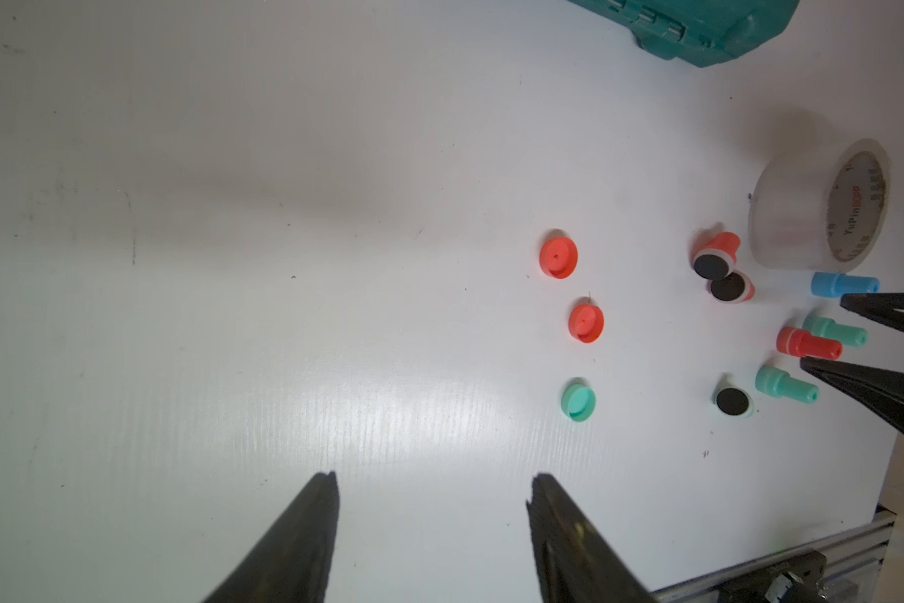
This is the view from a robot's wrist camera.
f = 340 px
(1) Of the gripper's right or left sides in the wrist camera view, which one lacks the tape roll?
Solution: Left.
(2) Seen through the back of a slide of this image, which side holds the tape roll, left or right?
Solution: Left.
